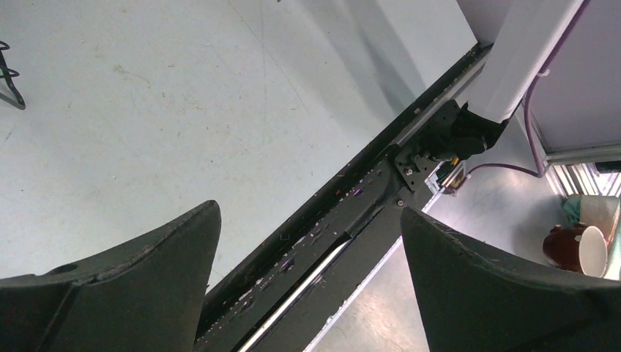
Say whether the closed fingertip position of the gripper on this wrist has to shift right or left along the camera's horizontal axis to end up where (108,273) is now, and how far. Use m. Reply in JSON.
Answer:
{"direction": "left", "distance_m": 0.046}

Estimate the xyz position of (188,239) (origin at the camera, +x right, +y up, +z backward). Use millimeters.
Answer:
(-45, -22, -113)

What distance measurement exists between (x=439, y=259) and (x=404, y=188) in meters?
0.436

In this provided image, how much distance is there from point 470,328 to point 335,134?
40.9 centimetres

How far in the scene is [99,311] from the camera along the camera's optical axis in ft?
0.219

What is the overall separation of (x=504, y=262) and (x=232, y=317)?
0.375 meters

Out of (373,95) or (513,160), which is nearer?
(373,95)

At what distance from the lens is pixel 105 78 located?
349 millimetres

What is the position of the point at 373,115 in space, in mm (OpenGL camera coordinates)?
(101, 101, -516)

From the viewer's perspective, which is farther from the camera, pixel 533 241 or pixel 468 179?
pixel 533 241

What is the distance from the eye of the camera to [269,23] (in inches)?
17.41

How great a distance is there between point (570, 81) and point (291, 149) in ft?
1.966

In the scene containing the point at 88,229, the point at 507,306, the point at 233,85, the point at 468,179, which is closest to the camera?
the point at 507,306

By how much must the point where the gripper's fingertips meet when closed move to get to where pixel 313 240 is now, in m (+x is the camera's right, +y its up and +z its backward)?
(0.003, -0.072, -0.297)

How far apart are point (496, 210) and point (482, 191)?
56 millimetres

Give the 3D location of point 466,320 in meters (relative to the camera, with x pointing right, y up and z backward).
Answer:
(0.042, -0.039, -0.085)

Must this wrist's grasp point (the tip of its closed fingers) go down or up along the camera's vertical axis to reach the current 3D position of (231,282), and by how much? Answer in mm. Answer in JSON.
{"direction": "down", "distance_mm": 116}

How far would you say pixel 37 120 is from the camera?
31.9cm

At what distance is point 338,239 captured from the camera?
465mm

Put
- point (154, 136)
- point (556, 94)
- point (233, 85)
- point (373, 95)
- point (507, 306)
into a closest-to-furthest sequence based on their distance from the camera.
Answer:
point (507, 306) → point (154, 136) → point (233, 85) → point (373, 95) → point (556, 94)

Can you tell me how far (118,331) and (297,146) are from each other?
38.5 centimetres

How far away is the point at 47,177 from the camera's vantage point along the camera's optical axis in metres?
0.320

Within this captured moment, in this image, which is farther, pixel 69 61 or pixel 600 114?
pixel 600 114

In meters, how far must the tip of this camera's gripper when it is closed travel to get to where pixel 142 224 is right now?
0.283

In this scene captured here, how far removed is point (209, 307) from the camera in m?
0.384

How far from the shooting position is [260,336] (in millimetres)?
403

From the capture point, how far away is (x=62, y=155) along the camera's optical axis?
32.6 centimetres
